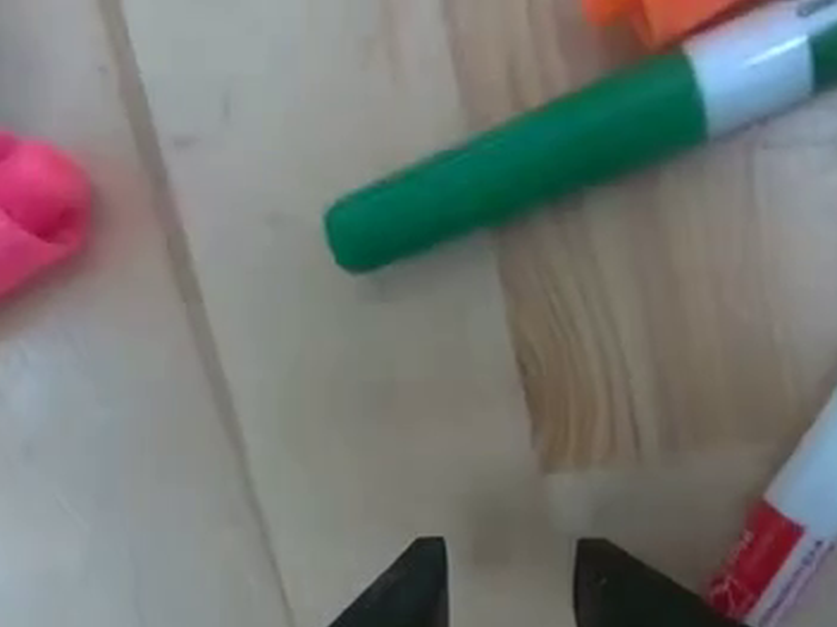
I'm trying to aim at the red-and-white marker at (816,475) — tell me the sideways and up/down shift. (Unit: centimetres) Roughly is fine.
right: 4 / up: 2
